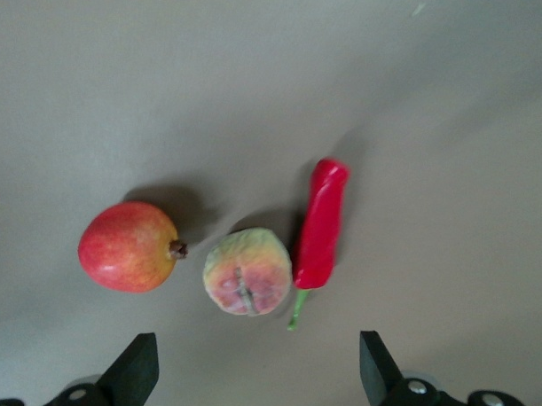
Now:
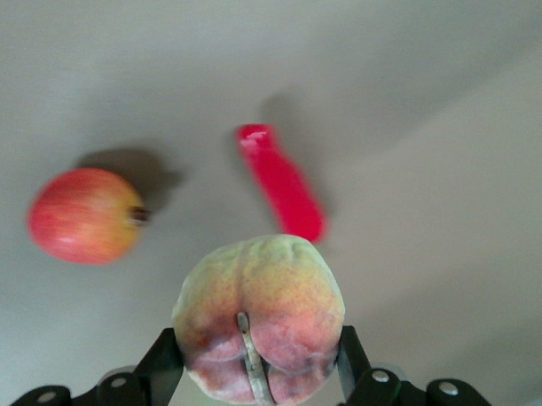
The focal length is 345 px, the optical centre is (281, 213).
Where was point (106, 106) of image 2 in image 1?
[156, 147]
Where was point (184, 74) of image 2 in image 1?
[229, 120]
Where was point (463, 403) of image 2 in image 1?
on the gripper
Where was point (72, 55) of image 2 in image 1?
[131, 102]
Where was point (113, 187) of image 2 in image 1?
[156, 221]
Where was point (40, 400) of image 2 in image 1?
on the gripper
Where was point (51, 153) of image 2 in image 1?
[103, 187]
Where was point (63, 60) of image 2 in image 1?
[123, 107]
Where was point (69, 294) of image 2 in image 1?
[104, 320]
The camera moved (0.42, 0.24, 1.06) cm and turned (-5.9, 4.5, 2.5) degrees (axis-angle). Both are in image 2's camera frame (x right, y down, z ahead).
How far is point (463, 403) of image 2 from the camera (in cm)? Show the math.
Match in image 1: it moves with the camera, so can't triangulate
Depth ~ 9.4 cm
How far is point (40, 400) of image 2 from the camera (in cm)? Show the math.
Match in image 1: it moves with the camera, so can't triangulate
Depth ~ 9.8 cm
